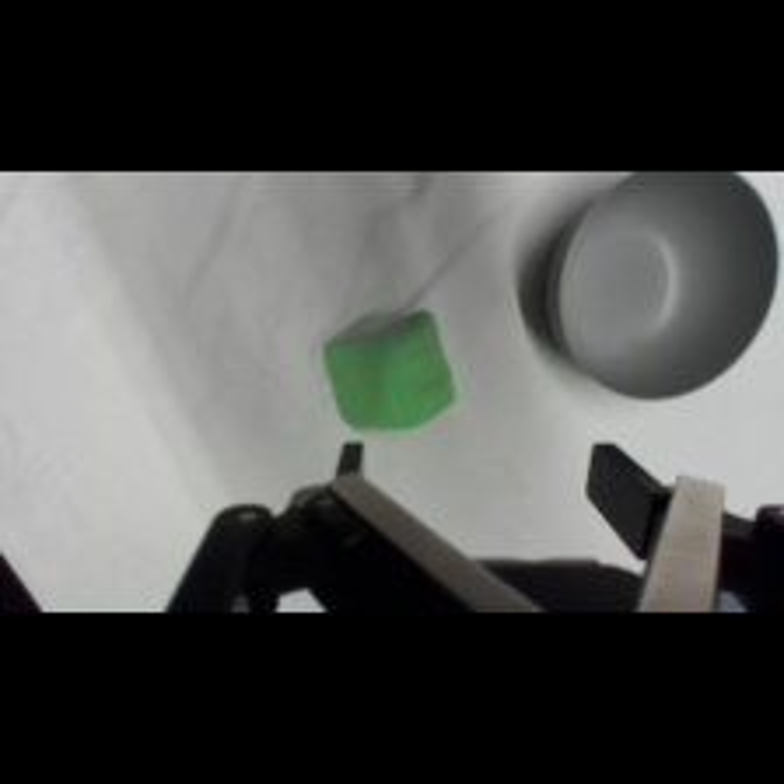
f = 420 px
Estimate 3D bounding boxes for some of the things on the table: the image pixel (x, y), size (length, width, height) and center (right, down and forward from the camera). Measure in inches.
- green block: [390, 379], [3.9, 3.2, 1.8], [0.0, -0.5, 13.7] in

